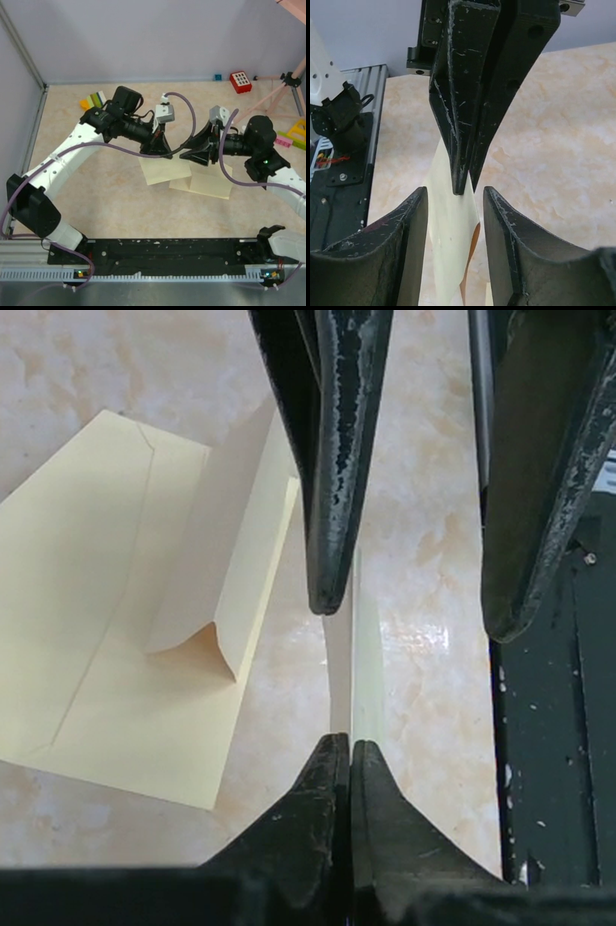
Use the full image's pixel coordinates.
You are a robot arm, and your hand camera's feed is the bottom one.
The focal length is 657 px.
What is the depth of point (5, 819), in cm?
34.0
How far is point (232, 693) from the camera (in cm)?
38.9
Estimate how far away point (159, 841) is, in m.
0.360
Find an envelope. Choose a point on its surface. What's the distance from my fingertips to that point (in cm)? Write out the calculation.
Where the fingertips would meet: pixel (348, 759), depth: about 14.9 cm
Envelope: pixel (73, 628), depth: about 37.0 cm
Forward = object depth - fingertip depth = 37.0 - 14.9 = 22.1 cm
Right of the fingertips: about -15.6 cm
Down from the fingertips: about -4.5 cm
Distance = sqrt(forward^2 + right^2 + down^2) = sqrt(22.1^2 + (-15.6)^2 + (-4.5)^2) = 27.4 cm
